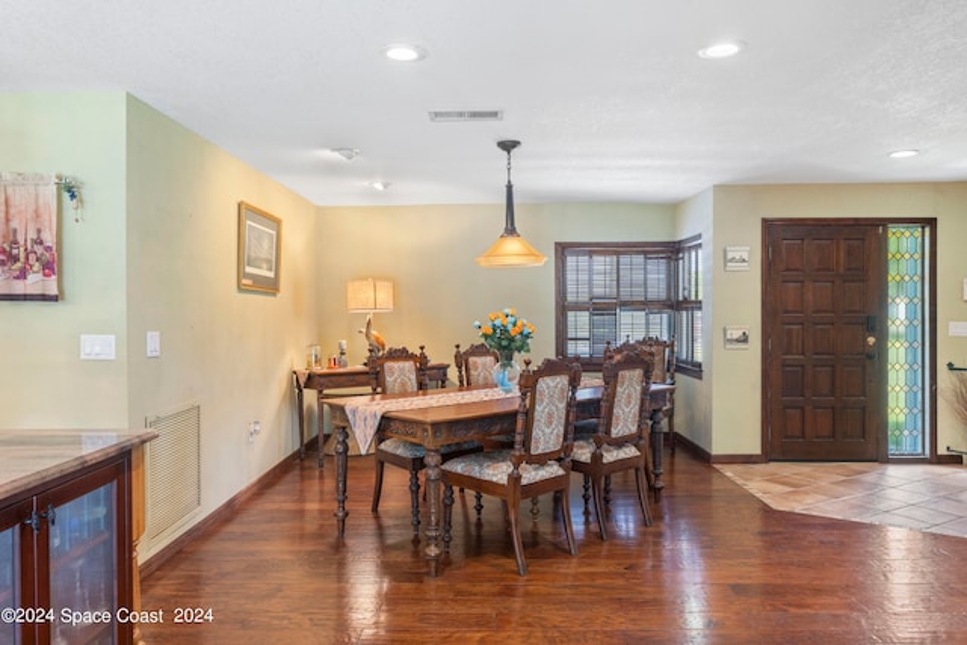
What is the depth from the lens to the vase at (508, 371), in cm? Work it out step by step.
Edges: (512, 351), (502, 391)
True size across the view ≈ 26.4 cm
Size in the image = √((512 - 502)² + (391 - 351)²) = 41 px
Focal length ≈ 670 px
Depth = focal length · true size / size in the image = 670 · 26.4 / 41 = 431.4 cm
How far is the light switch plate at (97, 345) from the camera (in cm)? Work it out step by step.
Edges: (79, 347), (115, 347)
True size across the view ≈ 17.1 cm
Size in the image = 115 - 79 = 36 px
Depth = focal length · true size / size in the image = 670 · 17.1 / 36 = 318.3 cm
